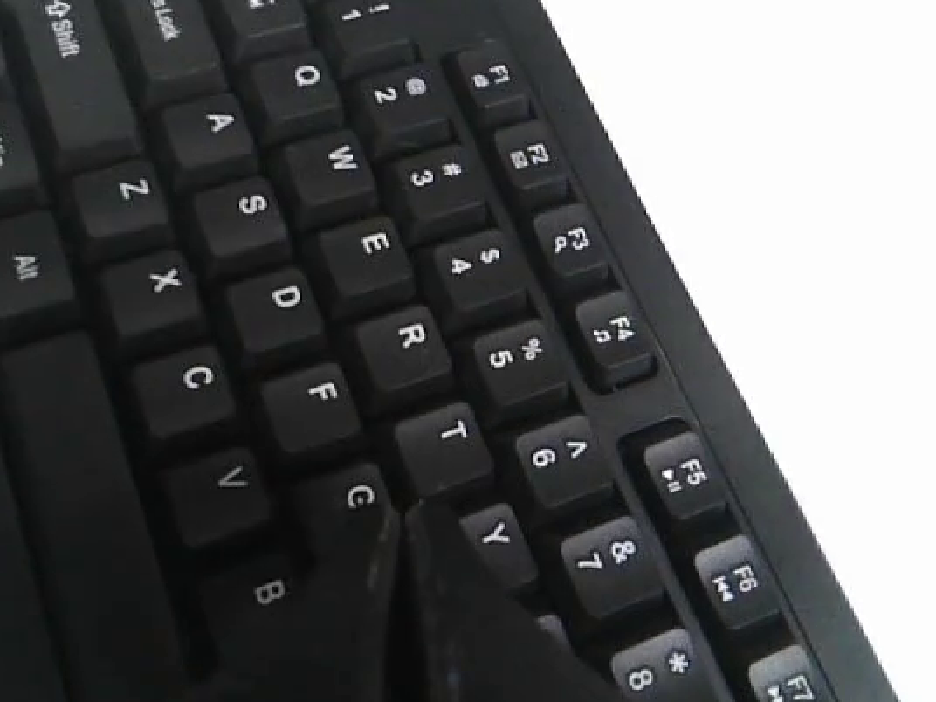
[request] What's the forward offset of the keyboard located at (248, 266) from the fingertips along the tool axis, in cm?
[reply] approx. 5.1 cm
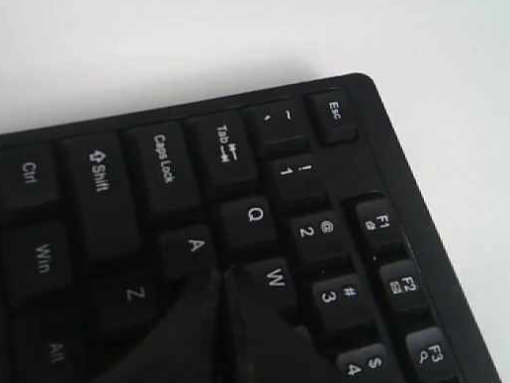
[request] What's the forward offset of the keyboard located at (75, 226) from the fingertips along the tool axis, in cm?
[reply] approx. 2.2 cm
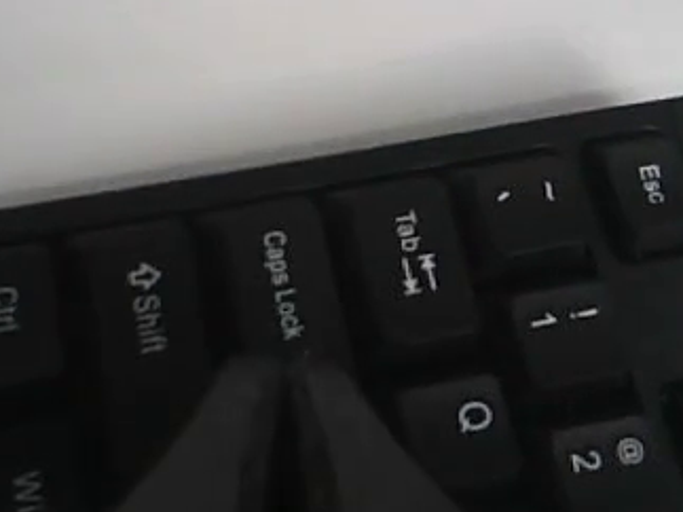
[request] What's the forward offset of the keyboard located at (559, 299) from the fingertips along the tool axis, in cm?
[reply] approx. 3.1 cm
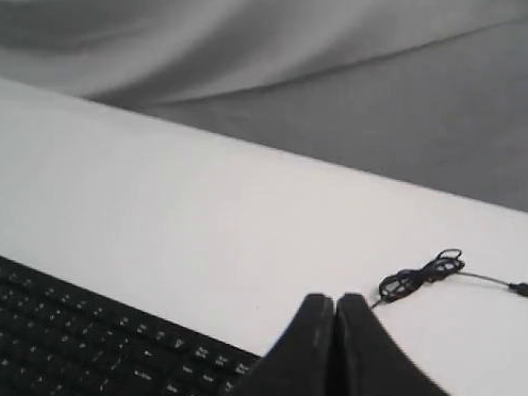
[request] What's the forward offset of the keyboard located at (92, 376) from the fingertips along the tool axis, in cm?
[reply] approx. 24.2 cm
